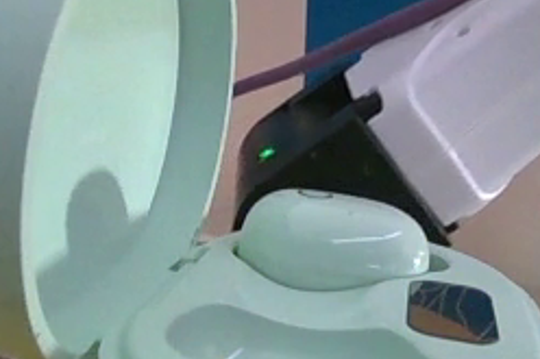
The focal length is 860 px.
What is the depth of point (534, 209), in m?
0.787
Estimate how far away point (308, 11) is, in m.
0.836
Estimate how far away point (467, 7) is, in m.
0.290
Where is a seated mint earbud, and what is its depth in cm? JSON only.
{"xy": [312, 240], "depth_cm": 9.6}
